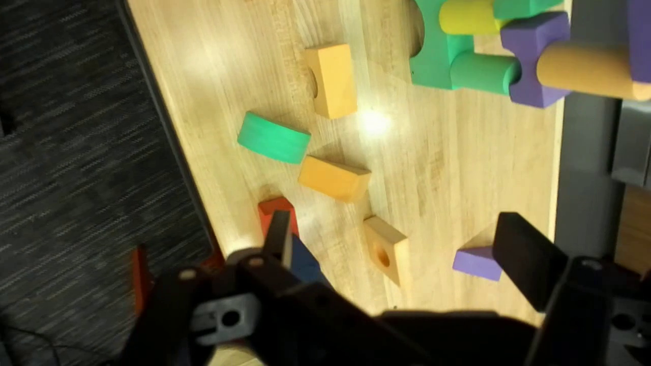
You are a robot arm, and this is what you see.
**Estimate the camera's range to the surface at (590, 224). I need it in cm. Return JSON.**
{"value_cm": 256.6}

**Length of the straight line joining the surface at (429, 189) and the spot near (480, 72)? I need it in cm. Return JSON.**
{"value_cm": 22.4}

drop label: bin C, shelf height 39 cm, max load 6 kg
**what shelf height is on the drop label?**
The shelf height is 39 cm.

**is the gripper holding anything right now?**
Nothing clearly held

**the depth at the spot near (480, 72)? I need it in cm. Return JSON.**
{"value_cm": 38.3}

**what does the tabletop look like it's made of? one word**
Wood

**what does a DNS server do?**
It translates domain names into IP addresses.

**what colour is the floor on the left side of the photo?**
The floor is dark grey, close to black.

**Of the surface at (237, 207) and the surface at (490, 191), which lies nearer to the camera? Return JSON.**
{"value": "surface at (237, 207)"}

